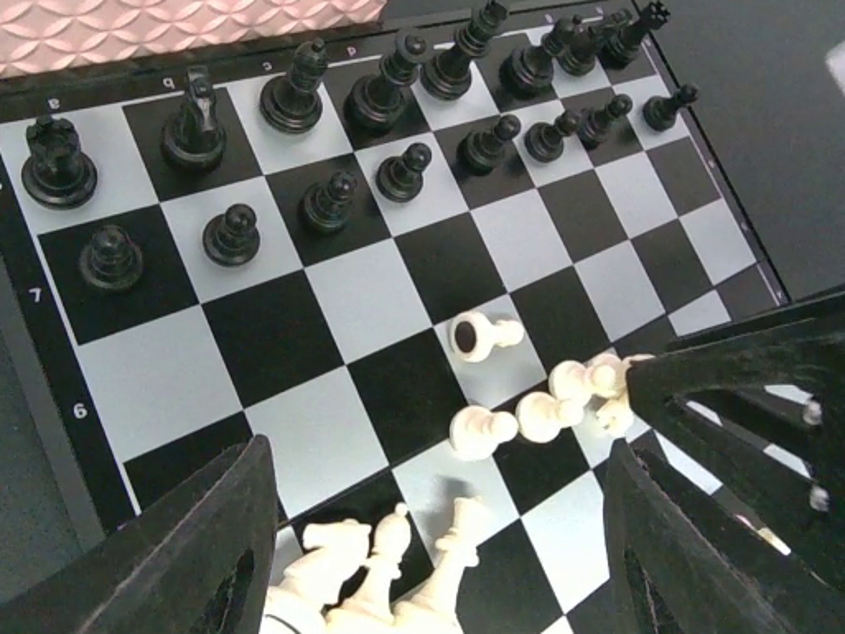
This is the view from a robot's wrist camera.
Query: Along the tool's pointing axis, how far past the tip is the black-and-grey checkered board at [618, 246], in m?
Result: 0.156 m
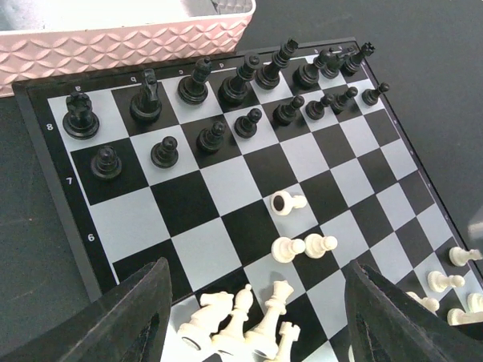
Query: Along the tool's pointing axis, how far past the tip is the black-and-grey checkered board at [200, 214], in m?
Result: 0.083 m
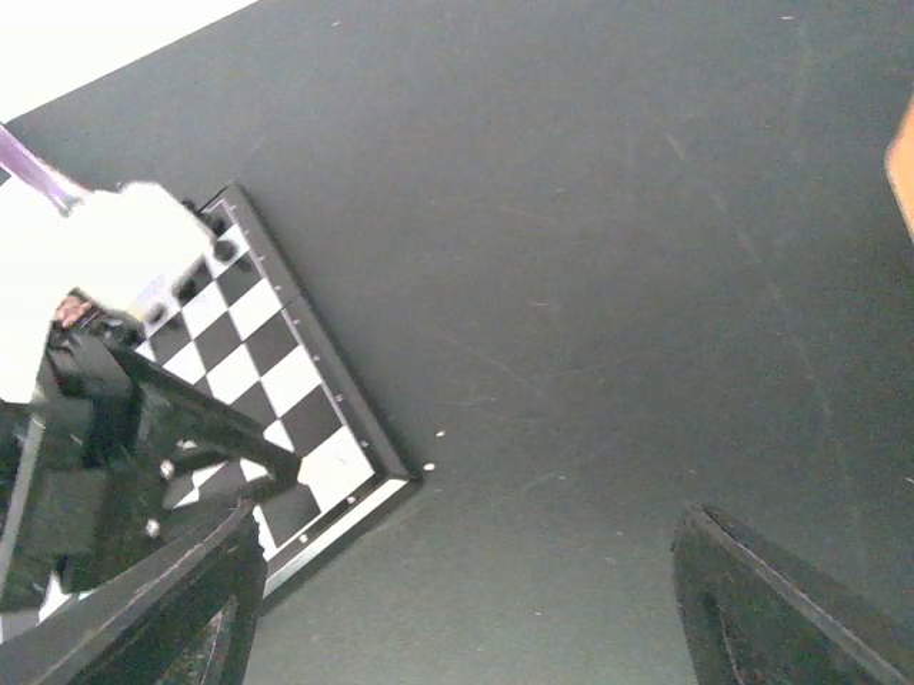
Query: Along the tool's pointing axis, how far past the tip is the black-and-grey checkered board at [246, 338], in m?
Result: 0.237 m
